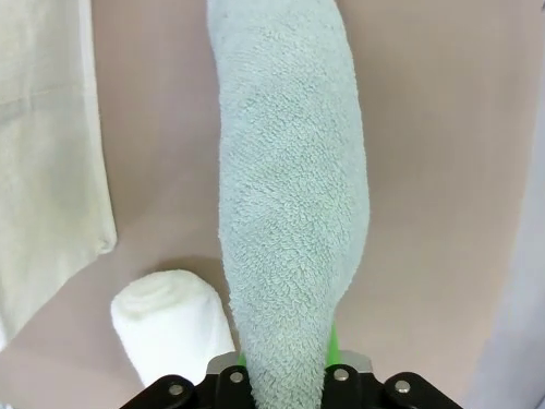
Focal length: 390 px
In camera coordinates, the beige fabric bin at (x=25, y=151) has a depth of 8.2 in.
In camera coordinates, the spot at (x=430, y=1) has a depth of 8.6 in.
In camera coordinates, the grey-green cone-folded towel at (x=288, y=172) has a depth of 5.0 in.
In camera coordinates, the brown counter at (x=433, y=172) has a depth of 10.3 in.
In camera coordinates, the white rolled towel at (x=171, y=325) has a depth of 10.4 in.
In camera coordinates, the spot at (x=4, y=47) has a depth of 7.0 in.
